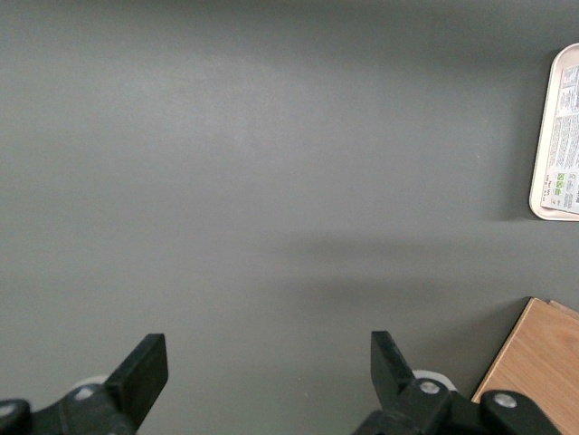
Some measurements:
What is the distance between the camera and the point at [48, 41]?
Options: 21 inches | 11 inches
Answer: 21 inches
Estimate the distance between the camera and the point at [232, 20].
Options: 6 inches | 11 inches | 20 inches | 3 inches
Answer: 20 inches
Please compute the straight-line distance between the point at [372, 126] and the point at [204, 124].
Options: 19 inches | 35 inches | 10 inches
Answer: 10 inches
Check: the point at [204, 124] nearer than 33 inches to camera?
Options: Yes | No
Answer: Yes
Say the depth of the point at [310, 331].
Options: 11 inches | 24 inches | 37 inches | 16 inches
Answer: 24 inches
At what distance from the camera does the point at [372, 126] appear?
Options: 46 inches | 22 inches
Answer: 22 inches
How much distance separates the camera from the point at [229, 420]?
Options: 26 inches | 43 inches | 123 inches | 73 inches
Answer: 26 inches
